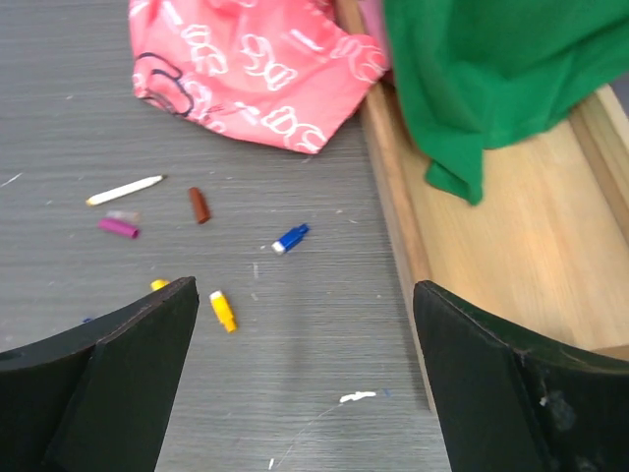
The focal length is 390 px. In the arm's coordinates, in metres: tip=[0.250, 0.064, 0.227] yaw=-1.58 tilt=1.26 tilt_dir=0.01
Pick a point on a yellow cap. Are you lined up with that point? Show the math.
Yellow cap: pixel (217, 299)
Spot straight below the gripper: (322, 351)
Gap right in the picture ≈ -0.098 m
Gap up in the picture ≈ 0.046 m
Picture right, in the arm's axes = (cos(yaw), sin(yaw)) = (cos(-1.58), sin(-1.58)) = (-0.009, -1.000)
Picture up, in the arm's axes = (-sin(yaw), cos(yaw)) = (1.000, -0.009)
Move = gap right × picture right + gap up × picture up = -0.098 × (-0.009, -1.000) + 0.046 × (1.000, -0.009) = (0.047, 0.098) m
Target = tip + move = (0.250, 0.064) + (0.047, 0.098) = (0.297, 0.162) m
Distance to move = √(0.047² + 0.098²) = 0.109 m
Lined up (within 0.02 m)? 0.109 ≥ 0.02, so no
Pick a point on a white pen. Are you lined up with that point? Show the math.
White pen: pixel (128, 189)
Spot straight below the gripper: (322, 351)
Gap right in the picture ≈ -0.210 m
Gap up in the picture ≈ 0.169 m
Picture right, in the arm's axes = (cos(yaw), sin(yaw)) = (cos(-1.58), sin(-1.58)) = (-0.009, -1.000)
Picture up, in the arm's axes = (-sin(yaw), cos(yaw)) = (1.000, -0.009)
Move = gap right × picture right + gap up × picture up = -0.210 × (-0.009, -1.000) + 0.169 × (1.000, -0.009) = (0.171, 0.208) m
Target = tip + move = (0.250, 0.064) + (0.171, 0.208) = (0.421, 0.272) m
Distance to move = √(0.171² + 0.208²) = 0.269 m
Lined up (within 0.02 m)? 0.269 ≥ 0.02, so no
